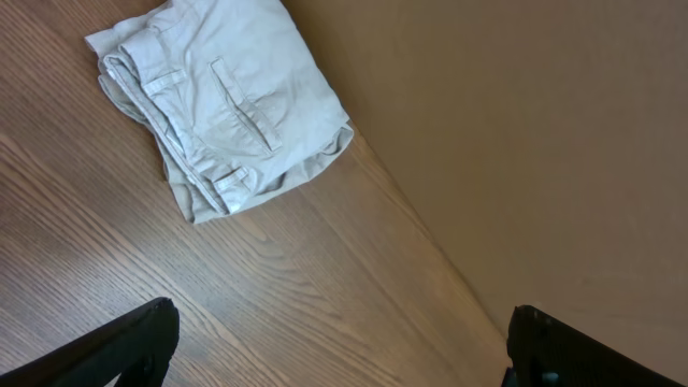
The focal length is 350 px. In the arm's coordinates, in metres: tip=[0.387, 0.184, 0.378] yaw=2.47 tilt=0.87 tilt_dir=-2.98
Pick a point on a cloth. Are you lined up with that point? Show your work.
Cloth: pixel (211, 75)
Going straight down, the gripper lands at: (132, 260)
Error right in the image ~ 0.057 m
Error up in the image ~ 0.222 m
Image right, in the arm's axes = (cos(yaw), sin(yaw)) = (cos(2.47), sin(2.47)) = (-0.783, 0.622)
Image up, in the arm's axes = (-sin(yaw), cos(yaw)) = (-0.622, -0.783)
Move = error right * image right + error up * image up = 0.057 * (-0.783, 0.622) + 0.222 * (-0.622, -0.783) = (-0.183, -0.138) m
Goal = tip + move = (0.387, 0.184) + (-0.183, -0.138) = (0.204, 0.046) m
Length of the move = sqrt((-0.183)**2 + (-0.138)**2) = 0.229 m
Lined up (within 0.02 m)? 0.229 >= 0.02, so no
